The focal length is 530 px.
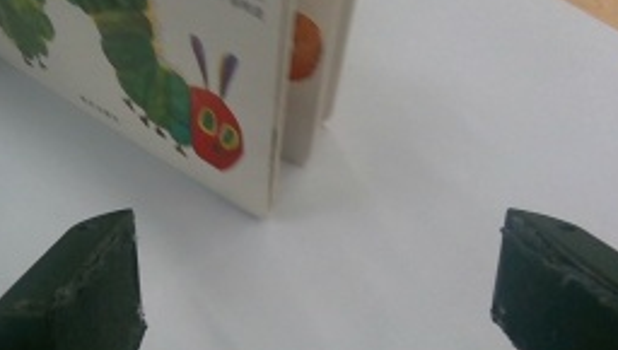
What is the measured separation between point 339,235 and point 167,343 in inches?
3.33

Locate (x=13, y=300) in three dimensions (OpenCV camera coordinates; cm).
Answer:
(-3.8, 1.6, 6.4)

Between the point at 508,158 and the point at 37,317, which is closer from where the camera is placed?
the point at 37,317

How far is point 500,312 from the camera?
0.09 m

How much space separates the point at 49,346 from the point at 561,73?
31.3cm

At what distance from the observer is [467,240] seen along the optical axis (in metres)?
0.23

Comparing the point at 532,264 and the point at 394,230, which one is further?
the point at 394,230

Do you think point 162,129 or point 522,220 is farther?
point 162,129

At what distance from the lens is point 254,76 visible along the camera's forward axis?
6.70 inches

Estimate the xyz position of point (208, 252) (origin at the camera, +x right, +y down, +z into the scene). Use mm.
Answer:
(-42, 32, 215)

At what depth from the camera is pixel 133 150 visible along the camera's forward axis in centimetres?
24.5

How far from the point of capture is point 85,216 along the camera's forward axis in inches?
8.65

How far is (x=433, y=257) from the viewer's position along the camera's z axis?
226mm

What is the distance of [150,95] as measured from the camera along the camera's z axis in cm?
21.1

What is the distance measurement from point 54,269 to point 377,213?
0.18 meters

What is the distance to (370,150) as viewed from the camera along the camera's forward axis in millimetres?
260

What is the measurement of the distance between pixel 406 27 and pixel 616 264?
263 millimetres

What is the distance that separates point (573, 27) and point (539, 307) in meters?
0.30

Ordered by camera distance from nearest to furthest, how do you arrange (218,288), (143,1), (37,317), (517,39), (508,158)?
(37,317)
(143,1)
(218,288)
(508,158)
(517,39)

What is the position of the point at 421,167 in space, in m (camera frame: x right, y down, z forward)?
(0.053, -0.003, 0.256)

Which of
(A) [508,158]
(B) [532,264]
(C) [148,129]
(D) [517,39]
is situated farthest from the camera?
(D) [517,39]

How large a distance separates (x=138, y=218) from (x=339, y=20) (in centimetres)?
11.6

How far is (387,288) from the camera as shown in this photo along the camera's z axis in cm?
21.4
